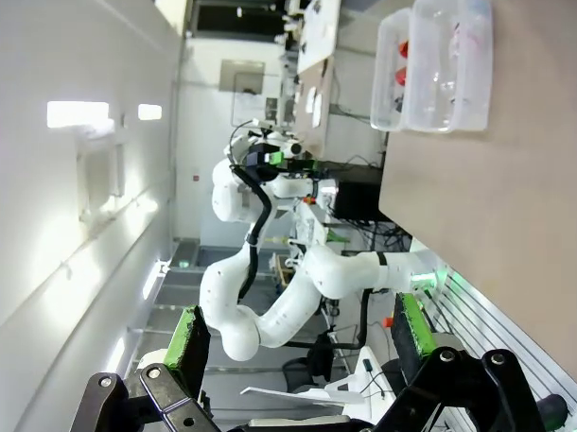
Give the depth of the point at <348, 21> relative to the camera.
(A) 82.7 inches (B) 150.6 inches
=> (A)
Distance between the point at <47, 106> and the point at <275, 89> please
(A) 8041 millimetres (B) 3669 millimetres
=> (B)
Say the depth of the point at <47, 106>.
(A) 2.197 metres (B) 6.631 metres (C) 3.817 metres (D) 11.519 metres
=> (A)
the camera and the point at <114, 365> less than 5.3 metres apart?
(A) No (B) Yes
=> (B)
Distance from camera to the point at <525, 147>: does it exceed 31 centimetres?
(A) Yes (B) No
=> (A)
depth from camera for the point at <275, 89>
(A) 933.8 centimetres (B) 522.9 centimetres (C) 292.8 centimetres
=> (B)
